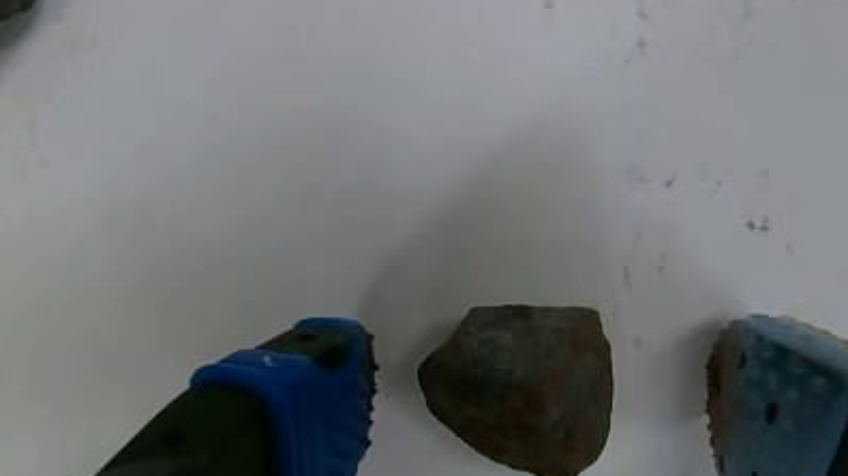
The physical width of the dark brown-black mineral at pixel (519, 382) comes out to 2.5 centimetres.
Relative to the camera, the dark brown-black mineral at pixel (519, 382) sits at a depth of 10.4 centimetres.
